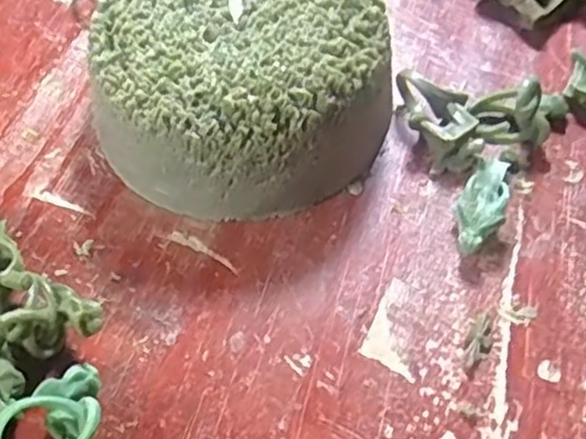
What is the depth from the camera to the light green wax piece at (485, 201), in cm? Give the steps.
Opposite edges: (508, 162), (459, 251)
Real size parallel to the image plane ≈ 3.4 cm
Apparent size = √((508 − 459)² + (251 − 162)²) = 102 px
Focal length ≈ 690 px
Depth = focal length × real size / apparent size = 690 × 3.4 / 102 = 23.0 cm
